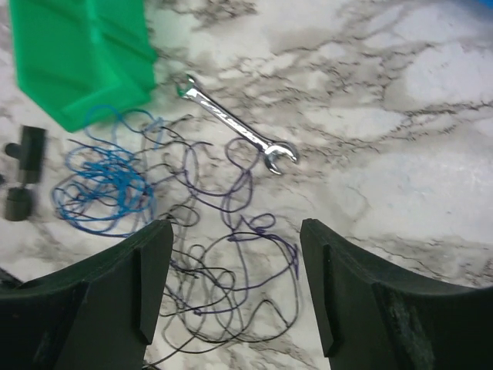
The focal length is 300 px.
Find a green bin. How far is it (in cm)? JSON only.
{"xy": [85, 54], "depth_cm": 36.5}
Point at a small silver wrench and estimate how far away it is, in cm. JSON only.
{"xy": [271, 148], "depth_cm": 26.8}
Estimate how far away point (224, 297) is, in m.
0.291
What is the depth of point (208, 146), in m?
0.300
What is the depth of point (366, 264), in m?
0.087
